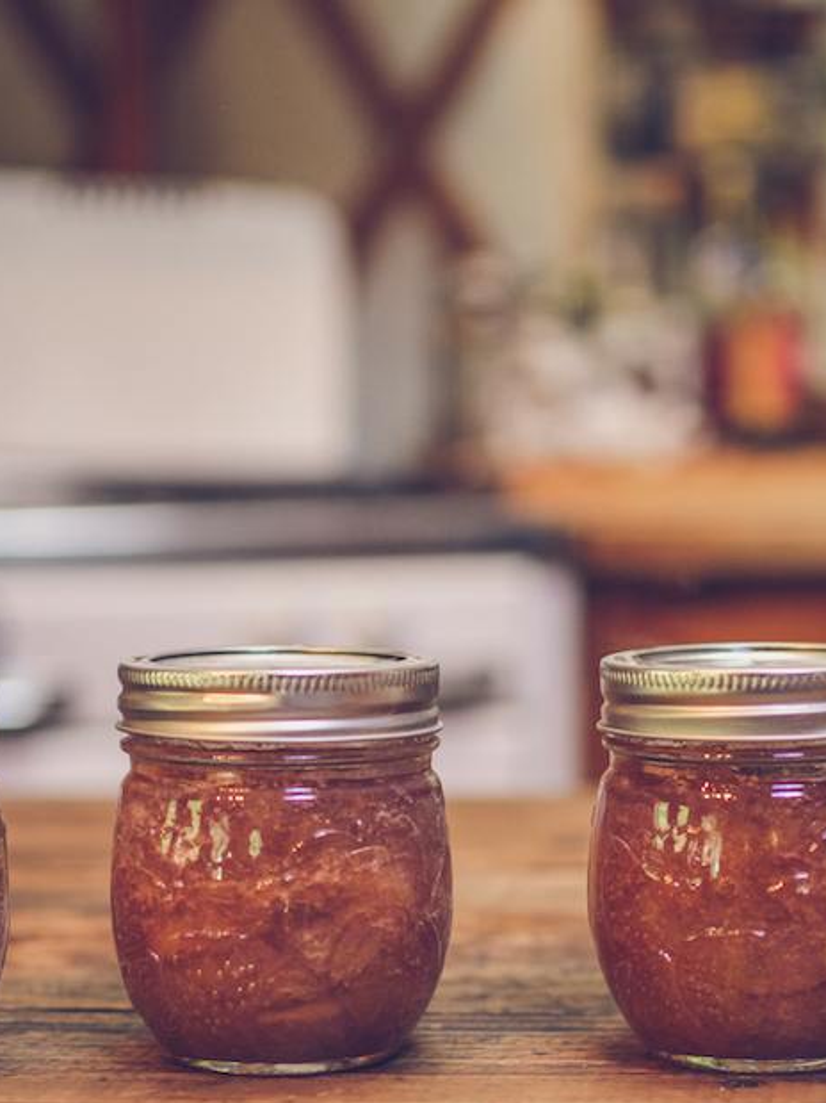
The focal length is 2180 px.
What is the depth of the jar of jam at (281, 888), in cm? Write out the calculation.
Opposite edges: (286, 646), (286, 1076)
True size: about 10.3 cm
Apparent size = 1076 - 646 = 430 px
Depth = focal length * true size / apparent size = 2180 * 10.3 / 430 = 52.2 cm
